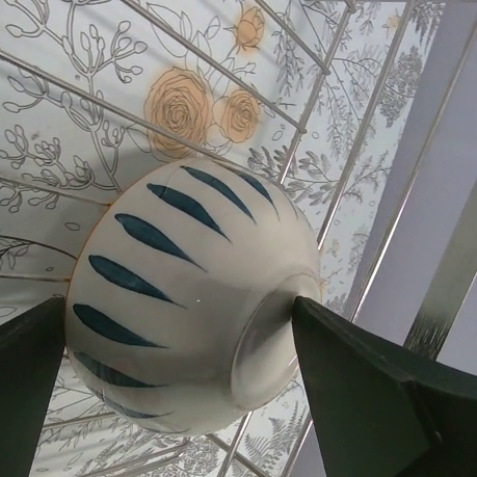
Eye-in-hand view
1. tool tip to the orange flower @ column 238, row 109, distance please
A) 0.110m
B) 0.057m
A)
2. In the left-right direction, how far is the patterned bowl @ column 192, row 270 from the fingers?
Right by 0.004m.
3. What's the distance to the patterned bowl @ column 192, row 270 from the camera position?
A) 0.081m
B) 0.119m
B)
